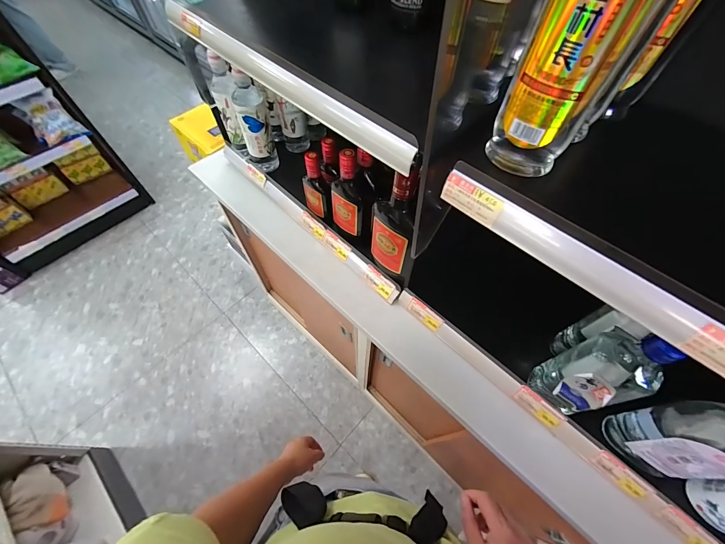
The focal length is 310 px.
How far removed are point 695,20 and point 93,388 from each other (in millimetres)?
1874

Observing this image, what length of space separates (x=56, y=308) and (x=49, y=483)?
2.767ft

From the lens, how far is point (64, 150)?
5.024ft

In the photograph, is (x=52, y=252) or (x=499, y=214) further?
(x=52, y=252)

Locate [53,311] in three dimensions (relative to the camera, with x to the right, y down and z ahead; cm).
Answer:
(-145.7, 18.3, 145.0)

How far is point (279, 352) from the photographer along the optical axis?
1345 mm

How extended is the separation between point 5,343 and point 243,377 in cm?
109.8

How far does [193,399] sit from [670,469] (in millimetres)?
1415

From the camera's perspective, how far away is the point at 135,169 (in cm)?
182.9

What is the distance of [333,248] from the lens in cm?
64.1

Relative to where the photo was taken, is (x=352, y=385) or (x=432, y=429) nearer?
(x=432, y=429)

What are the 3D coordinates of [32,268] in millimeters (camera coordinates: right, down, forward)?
(-1624, -20, 1513)

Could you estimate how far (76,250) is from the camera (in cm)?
162.2

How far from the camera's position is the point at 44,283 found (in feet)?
5.019

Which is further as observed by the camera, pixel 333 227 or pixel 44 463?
pixel 44 463

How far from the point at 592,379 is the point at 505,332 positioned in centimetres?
22.8

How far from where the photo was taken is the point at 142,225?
1777mm

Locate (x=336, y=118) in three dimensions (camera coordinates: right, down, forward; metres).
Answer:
(-0.032, -0.193, 0.385)

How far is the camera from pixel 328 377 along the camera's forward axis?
129.5cm

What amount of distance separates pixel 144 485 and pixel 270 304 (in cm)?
80.1

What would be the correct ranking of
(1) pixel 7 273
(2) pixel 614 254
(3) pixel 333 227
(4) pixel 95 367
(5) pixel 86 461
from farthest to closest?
(1) pixel 7 273 > (4) pixel 95 367 > (5) pixel 86 461 > (3) pixel 333 227 > (2) pixel 614 254

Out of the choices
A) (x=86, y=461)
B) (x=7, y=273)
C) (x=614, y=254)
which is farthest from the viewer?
(x=7, y=273)

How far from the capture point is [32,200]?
1651mm
